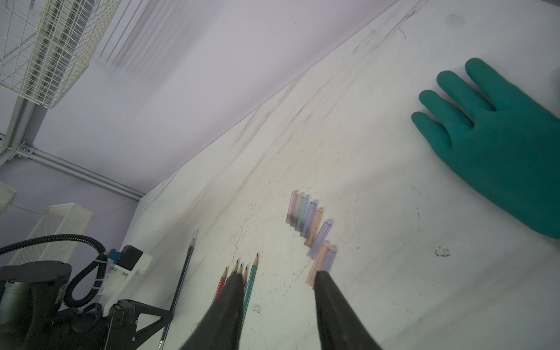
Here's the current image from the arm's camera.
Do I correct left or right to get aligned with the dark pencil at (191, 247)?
left
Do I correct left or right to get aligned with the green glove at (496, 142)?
right
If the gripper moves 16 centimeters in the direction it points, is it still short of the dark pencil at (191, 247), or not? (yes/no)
Yes.
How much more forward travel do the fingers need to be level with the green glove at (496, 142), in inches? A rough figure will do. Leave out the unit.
4
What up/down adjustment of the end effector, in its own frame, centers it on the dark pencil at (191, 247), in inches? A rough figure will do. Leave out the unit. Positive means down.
10
